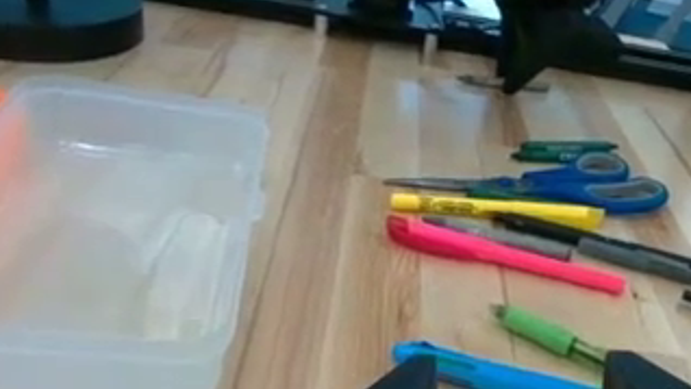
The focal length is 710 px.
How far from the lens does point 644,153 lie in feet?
1.829

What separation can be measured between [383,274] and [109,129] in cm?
19.0

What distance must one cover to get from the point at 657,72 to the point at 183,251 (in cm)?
56.2

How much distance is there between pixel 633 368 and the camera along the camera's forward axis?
9.1cm

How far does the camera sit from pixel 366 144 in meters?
0.508

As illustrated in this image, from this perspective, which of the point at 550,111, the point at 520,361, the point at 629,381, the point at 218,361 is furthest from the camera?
the point at 550,111

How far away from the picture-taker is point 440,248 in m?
0.388

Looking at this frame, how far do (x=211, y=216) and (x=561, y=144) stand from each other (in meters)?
0.267

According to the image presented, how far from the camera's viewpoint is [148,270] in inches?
13.95

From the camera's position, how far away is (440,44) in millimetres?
726

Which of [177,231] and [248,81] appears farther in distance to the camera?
[248,81]

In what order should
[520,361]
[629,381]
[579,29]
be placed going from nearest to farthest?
[629,381] → [520,361] → [579,29]

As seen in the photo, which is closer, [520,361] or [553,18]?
[520,361]

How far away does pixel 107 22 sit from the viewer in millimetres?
591

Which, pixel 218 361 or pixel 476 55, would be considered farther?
pixel 476 55

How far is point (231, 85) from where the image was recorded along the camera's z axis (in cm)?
57.5

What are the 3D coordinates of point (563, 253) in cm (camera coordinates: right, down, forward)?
(12.7, 3.4, 39.6)

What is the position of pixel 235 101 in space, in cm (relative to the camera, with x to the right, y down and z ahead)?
(-7.8, -6.8, 55.1)

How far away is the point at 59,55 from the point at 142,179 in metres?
0.192

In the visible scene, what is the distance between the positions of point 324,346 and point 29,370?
115mm

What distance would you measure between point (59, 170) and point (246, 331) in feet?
0.564

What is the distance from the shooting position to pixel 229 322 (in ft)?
0.912

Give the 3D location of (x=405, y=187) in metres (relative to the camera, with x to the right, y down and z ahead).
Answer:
(0.040, -0.004, 0.458)
